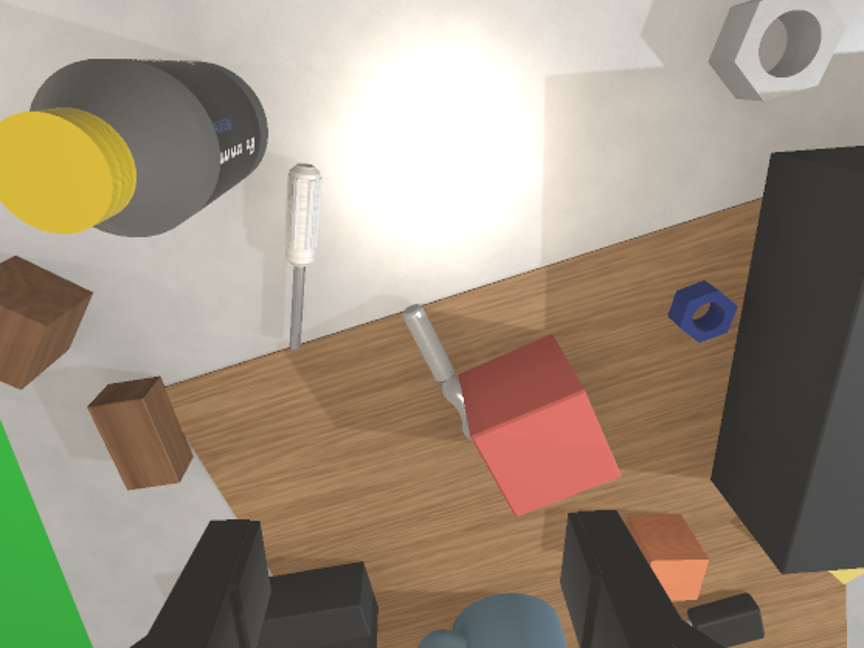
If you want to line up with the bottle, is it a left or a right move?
left
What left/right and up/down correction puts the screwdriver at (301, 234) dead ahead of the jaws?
left 0.050 metres and up 0.026 metres
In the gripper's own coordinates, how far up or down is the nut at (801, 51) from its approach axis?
up 0.103 metres
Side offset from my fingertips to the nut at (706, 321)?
right 0.154 metres
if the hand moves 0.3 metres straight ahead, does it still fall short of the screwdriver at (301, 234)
no
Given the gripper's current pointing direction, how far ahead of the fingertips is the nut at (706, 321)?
approximately 0.164 metres
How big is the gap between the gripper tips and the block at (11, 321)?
approximately 0.216 metres
